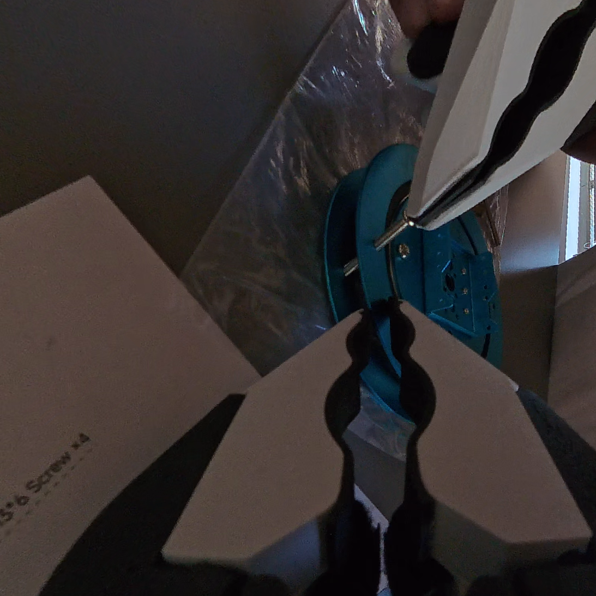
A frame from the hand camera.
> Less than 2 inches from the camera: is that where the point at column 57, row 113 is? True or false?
false
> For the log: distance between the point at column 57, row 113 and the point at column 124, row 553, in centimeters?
Just about 9.4 centimeters.
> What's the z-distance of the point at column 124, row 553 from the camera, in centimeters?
Maybe 6.6 centimeters.
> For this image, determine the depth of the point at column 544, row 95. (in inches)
Depth: 5.5 inches.
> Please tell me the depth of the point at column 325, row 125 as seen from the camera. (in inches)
Maybe 7.3 inches.
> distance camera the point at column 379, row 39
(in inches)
I'd estimate 9.3 inches.
